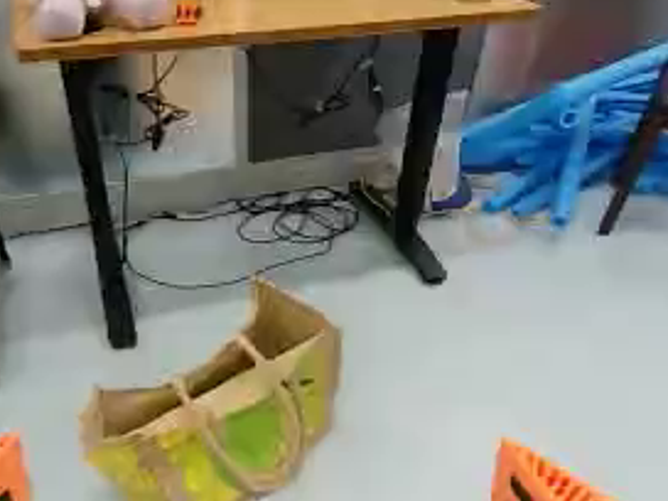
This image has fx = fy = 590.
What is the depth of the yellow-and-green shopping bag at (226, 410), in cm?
101.8
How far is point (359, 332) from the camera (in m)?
1.486
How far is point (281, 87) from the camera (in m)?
1.768
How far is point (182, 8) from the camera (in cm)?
111.4
